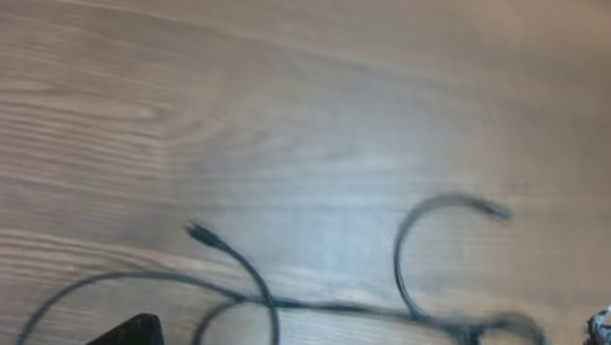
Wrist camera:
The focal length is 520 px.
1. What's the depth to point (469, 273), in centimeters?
50.0 centimeters.
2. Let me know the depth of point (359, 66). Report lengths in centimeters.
52.6 centimeters.
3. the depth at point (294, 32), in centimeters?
52.2 centimeters.
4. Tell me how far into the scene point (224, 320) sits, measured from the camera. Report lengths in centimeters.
46.3 centimeters.
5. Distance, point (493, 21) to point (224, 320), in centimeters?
42.0 centimeters.
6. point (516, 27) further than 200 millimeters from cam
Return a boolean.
True
